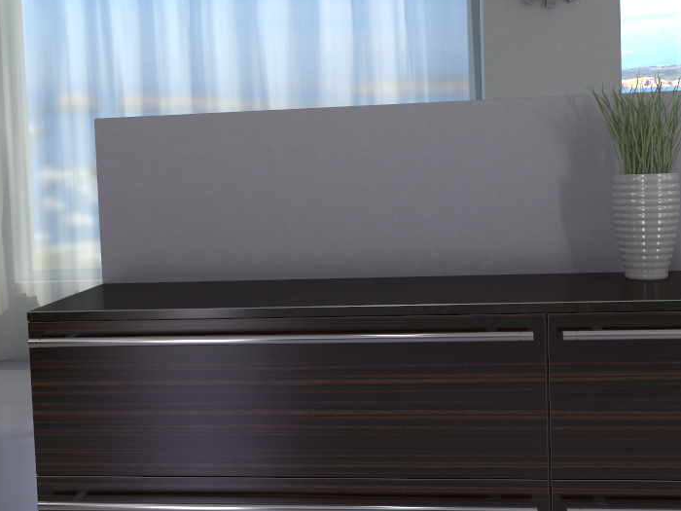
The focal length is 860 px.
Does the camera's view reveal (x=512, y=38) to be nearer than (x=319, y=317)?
No

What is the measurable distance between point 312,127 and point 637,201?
0.81 meters

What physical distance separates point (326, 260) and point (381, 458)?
618 millimetres

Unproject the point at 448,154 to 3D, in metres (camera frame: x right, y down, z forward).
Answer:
(0.27, -0.26, 2.21)

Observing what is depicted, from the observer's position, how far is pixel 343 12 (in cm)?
506

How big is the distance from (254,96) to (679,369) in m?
3.82

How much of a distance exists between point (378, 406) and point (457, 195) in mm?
662

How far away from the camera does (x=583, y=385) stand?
5.81ft

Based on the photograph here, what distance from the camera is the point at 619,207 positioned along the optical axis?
2.04 meters

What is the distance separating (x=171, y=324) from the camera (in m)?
1.83

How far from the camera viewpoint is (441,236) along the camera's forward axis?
224 cm

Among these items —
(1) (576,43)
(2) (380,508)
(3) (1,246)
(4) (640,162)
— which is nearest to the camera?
(2) (380,508)

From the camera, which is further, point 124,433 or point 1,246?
point 1,246

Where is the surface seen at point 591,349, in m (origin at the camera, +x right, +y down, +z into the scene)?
(0.50, 0.19, 1.76)

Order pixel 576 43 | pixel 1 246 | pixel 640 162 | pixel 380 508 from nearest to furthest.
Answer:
pixel 380 508, pixel 640 162, pixel 576 43, pixel 1 246

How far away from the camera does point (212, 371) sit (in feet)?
6.01

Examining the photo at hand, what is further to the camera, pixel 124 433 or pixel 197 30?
pixel 197 30

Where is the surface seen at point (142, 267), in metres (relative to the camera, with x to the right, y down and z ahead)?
(-0.53, 0.03, 2.31)

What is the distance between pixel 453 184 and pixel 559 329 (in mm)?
582

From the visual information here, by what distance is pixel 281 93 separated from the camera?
5143mm

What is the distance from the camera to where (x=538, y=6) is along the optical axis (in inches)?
194

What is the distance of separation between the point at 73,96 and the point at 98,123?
324 cm

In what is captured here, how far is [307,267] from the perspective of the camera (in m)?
2.27
